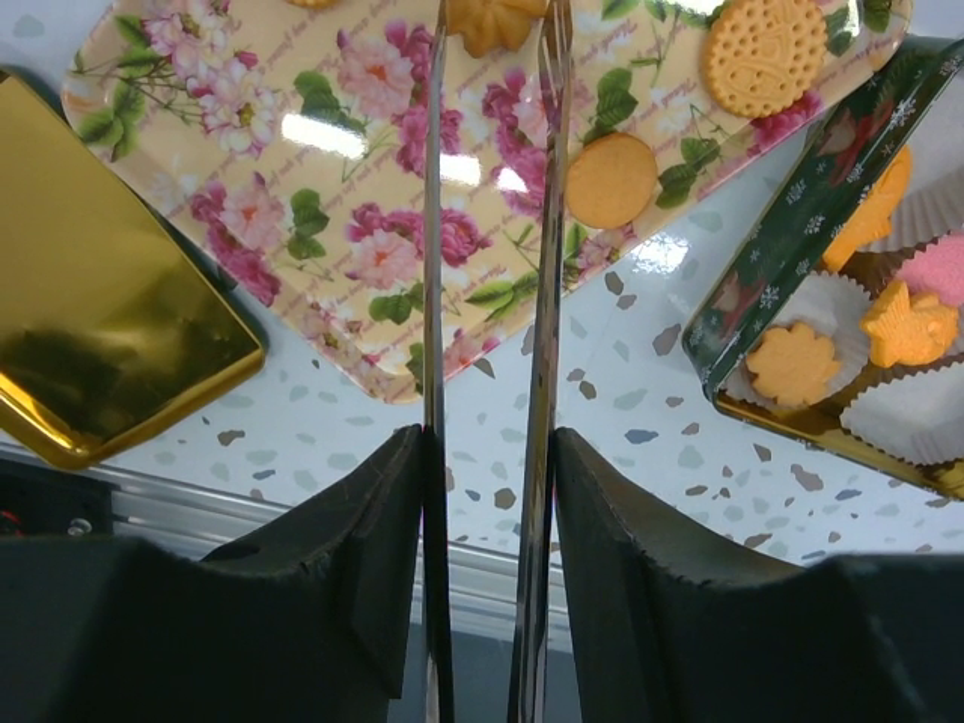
Is the end effector offset to the left relative to the floral tray near (262, 121)? Yes or no? no
Does a 380 mm forward stroke of the gripper carry the fingertips past the floral tray near (262, 121)? Yes or no? yes
Is a 47 mm forward movement of the gripper going to undershoot the orange cookie near (794, 365) with the fingertips? Yes or no? yes
If the pink cookie near (936, 270) were picked up and set down at the floral tray near (262, 121), which way would it have moved across the image: left or right? left
From the camera's view, does the floral tray near (262, 121) sit to the right or to the left of the orange cookie near (794, 365)? left
